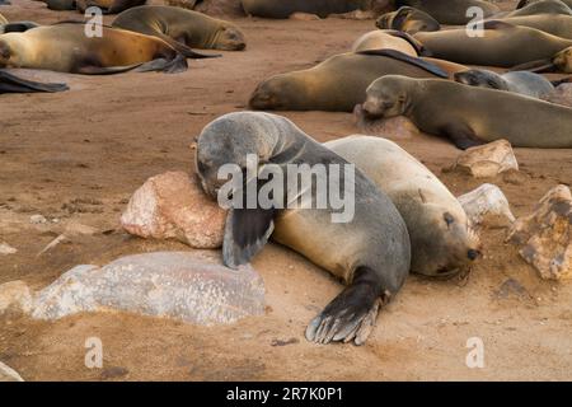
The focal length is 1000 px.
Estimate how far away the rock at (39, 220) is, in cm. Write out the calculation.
Edge pixels: (29, 219), (46, 219)
True span ≈ 7.8 cm
Span in the image = 46 - 29 = 17 px
Depth = focal length * true span / span in the image = 1000 * 7.8 / 17 = 458.8 cm
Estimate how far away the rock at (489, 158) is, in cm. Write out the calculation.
Edge pixels: (452, 167), (514, 150)
True span ≈ 37.7 cm
Span in the image = sqrt((514 - 452)^2 + (167 - 150)^2) = 64 px
Depth = focal length * true span / span in the image = 1000 * 37.7 / 64 = 589.1 cm
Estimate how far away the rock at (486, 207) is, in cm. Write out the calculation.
Edge pixels: (483, 183), (505, 227)
True span ≈ 24.3 cm
Span in the image = sqrt((505 - 483)^2 + (227 - 183)^2) = 49 px
Depth = focal length * true span / span in the image = 1000 * 24.3 / 49 = 495.9 cm
